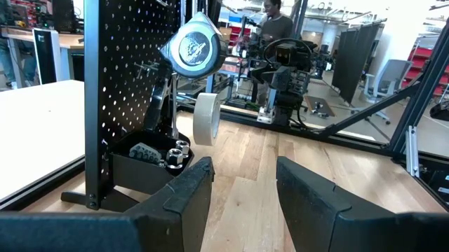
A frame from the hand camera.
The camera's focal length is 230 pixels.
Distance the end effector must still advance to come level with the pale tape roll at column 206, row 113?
The pale tape roll at column 206, row 113: 0.331 m.

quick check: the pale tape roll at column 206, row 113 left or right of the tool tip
Left, that's it.

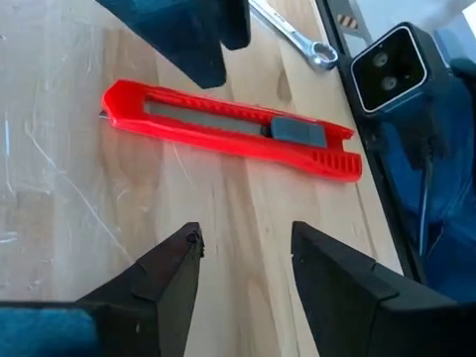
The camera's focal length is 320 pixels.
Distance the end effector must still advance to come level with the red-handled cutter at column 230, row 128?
The red-handled cutter at column 230, row 128: 0.068 m.

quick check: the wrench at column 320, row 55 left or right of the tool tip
Right, that's it.

